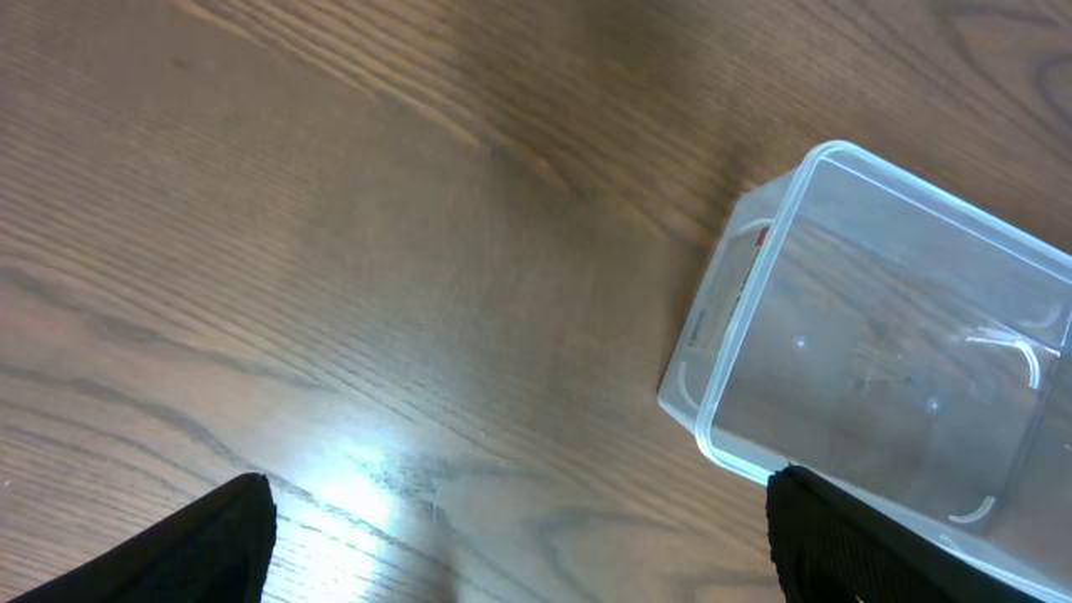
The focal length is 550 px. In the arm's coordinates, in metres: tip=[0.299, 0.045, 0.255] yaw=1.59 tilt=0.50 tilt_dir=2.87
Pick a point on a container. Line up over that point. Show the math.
Container: at (868, 367)
Going straight down, the gripper lands at: (474, 361)
Error right in the picture ≈ 0.286 m
Error up in the picture ≈ -0.004 m
Picture right, in the arm's axes = (cos(yaw), sin(yaw)) = (cos(1.59), sin(1.59)) = (-0.019, 1.000)
Picture up, in the arm's axes = (-sin(yaw), cos(yaw)) = (-1.000, -0.019)
Move = error right * picture right + error up * picture up = 0.286 * (-0.019, 1.000) + (-0.004) * (-1.000, -0.019) = (-0.001, 0.286) m
New position = tip + move = (0.299, 0.045) + (-0.001, 0.286) = (0.298, 0.331) m
Distance to move = sqrt((-0.001)^2 + 0.286^2) = 0.286 m
Already lined up (within 0.02 m)? 0.286 >= 0.02, so no
